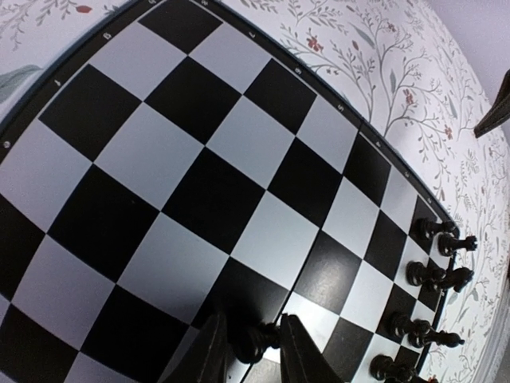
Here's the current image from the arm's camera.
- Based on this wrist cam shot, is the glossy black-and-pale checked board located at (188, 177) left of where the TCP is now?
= yes
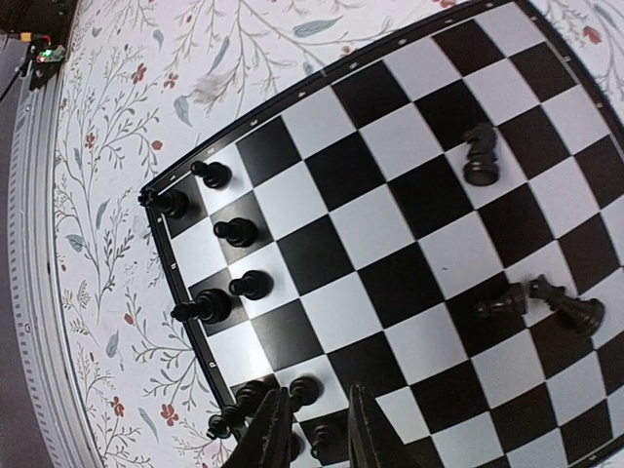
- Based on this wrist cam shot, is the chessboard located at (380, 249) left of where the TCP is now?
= no
